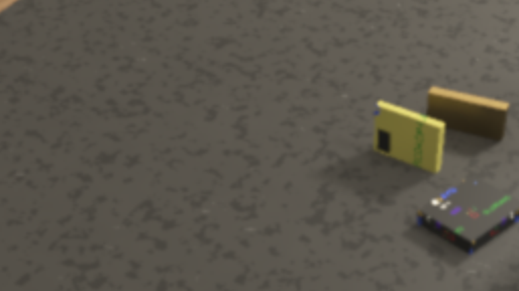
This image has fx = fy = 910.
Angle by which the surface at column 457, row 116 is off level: 90°
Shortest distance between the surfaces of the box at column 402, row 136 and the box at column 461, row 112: 5.3 cm
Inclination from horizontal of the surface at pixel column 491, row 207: 0°
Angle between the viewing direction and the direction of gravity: 57°
